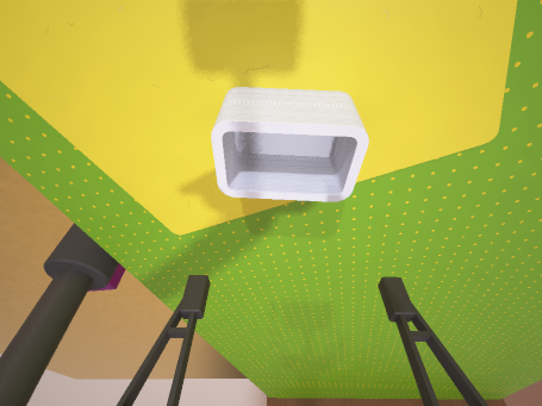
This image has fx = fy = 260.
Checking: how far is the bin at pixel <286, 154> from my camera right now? 247 mm.
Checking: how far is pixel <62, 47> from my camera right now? 191 mm.
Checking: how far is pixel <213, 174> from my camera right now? 271 mm.
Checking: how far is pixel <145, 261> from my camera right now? 397 mm.
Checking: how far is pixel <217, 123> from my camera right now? 171 mm.
